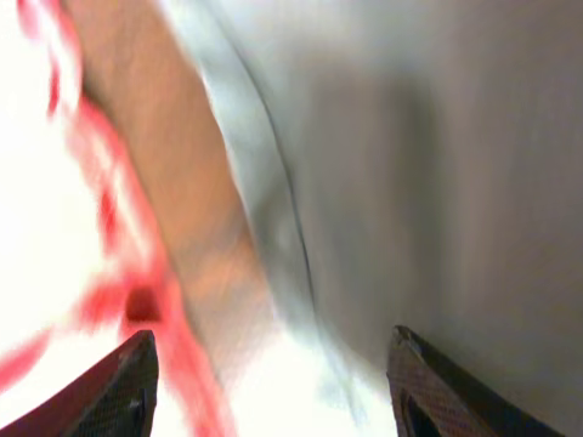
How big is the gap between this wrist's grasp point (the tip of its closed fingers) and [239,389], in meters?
0.053

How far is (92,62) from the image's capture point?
152 millimetres

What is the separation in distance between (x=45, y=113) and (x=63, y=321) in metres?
0.088

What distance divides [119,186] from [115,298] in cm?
4.5

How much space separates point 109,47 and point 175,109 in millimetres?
40

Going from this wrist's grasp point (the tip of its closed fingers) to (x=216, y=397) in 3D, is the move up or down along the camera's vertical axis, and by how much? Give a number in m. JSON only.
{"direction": "down", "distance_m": 0.031}

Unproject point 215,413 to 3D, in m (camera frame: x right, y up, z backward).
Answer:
(-0.028, -0.071, -0.143)

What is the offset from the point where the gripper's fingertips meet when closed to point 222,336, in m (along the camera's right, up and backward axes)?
(-0.019, -0.008, -0.046)

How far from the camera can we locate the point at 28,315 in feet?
0.549

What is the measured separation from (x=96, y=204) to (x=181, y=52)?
6.8 centimetres

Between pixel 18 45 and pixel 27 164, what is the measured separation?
0.051 m

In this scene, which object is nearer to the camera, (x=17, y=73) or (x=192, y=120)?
(x=192, y=120)

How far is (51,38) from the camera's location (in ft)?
0.515

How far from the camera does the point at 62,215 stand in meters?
0.159

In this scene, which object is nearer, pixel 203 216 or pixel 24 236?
pixel 203 216

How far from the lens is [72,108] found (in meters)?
0.155

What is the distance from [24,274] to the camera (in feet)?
0.547

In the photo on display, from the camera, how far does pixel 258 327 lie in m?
0.137

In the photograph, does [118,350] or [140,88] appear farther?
[140,88]

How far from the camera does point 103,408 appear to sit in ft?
0.213

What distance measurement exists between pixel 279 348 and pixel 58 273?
0.330 ft

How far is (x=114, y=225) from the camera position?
0.152 m

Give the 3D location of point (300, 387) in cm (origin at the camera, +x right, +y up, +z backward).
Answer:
(0.3, -5.7, -13.3)

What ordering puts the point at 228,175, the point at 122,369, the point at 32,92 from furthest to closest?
the point at 32,92, the point at 228,175, the point at 122,369

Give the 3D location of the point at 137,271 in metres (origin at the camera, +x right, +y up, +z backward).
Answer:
(-0.060, -0.020, -0.150)

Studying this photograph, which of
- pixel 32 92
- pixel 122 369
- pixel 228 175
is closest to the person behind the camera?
pixel 122 369

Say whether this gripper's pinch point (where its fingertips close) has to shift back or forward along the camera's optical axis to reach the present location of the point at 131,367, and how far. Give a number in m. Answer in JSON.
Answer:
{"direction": "back", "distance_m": 0.018}
